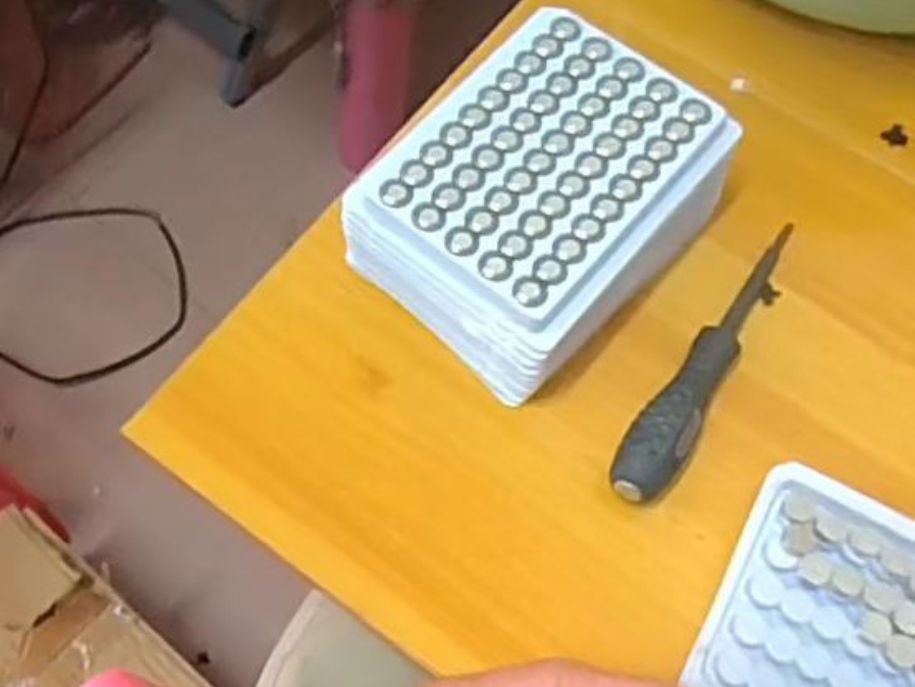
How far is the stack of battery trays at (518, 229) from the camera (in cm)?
40.2
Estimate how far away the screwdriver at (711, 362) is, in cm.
39.7
